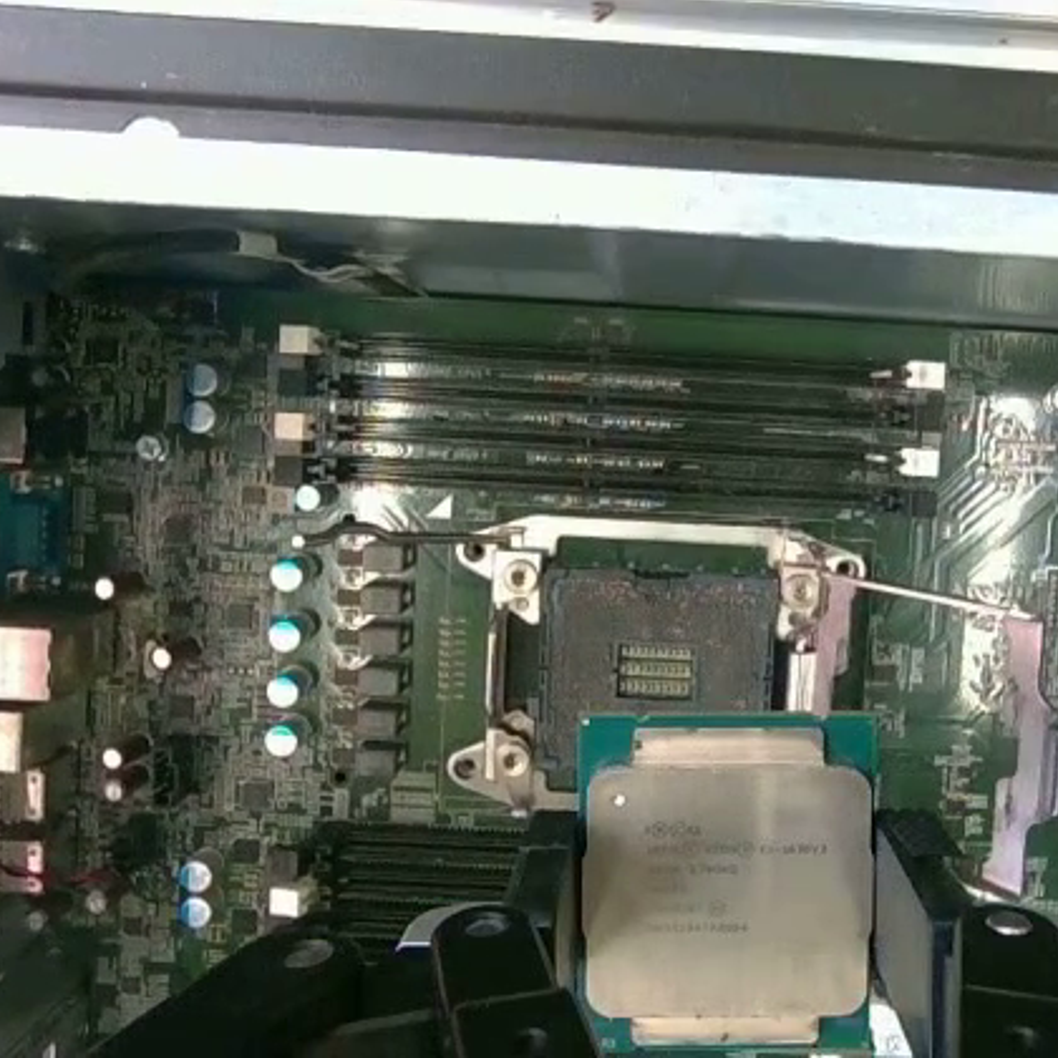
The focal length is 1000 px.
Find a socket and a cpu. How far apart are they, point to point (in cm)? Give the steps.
Socket: at (653, 658), depth ≈ 25.3 cm
Cpu: at (726, 870), depth ≈ 14.9 cm
Offset across the image ≈ 1.7 cm
Depth offset = 25.3 - 14.9 = 10.4 cm
Straight-line distance = sqrt(offset across the image^2 + depth offset^2) = sqrt(1.7^2 + 10.4^2) = 10.5 cm
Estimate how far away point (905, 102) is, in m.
0.100
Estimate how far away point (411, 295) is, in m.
0.250
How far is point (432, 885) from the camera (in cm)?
25.4
